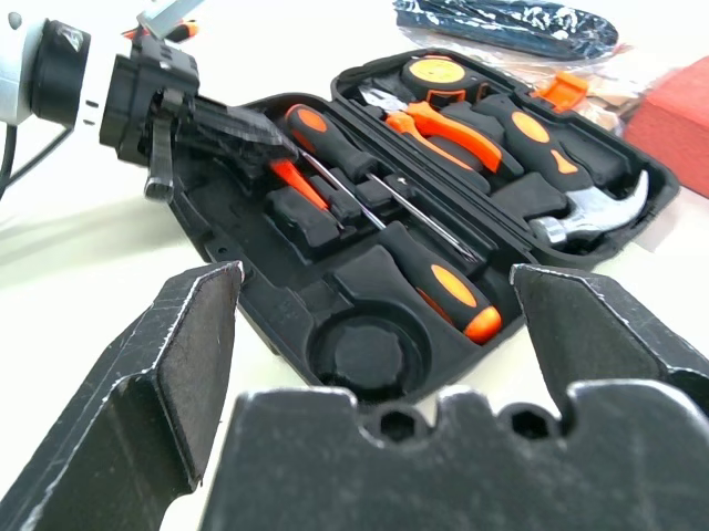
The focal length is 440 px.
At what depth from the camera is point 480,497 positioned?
41 millimetres

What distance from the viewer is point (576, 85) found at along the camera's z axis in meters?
0.351

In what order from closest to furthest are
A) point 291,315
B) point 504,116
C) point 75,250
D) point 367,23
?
point 291,315
point 75,250
point 504,116
point 367,23

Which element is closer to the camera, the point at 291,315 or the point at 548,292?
the point at 548,292

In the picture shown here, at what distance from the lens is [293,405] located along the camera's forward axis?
0.167ft

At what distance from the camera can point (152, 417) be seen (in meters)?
0.061

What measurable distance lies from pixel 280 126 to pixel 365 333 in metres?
0.180

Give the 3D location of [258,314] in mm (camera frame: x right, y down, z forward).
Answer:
(-45, 25, 208)

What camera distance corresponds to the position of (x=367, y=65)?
359 mm

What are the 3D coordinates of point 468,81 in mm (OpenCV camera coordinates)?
(92, -144, 351)

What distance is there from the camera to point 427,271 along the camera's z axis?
9.13 inches

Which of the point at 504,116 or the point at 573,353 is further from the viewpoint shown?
the point at 504,116

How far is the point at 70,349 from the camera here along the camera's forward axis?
218 mm

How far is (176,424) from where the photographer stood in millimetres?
63

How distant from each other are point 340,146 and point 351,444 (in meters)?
0.260

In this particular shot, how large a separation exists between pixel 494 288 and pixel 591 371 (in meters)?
0.168

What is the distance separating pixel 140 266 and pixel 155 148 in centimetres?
7.4

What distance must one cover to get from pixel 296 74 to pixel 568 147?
25.1 cm

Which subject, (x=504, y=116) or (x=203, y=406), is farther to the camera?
(x=504, y=116)

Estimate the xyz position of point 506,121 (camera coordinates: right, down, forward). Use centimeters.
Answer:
(11.1, -10.2, 31.9)

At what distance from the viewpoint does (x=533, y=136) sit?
304 mm

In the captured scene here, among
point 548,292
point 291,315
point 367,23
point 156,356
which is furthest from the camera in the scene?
point 367,23

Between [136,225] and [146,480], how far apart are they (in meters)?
0.245
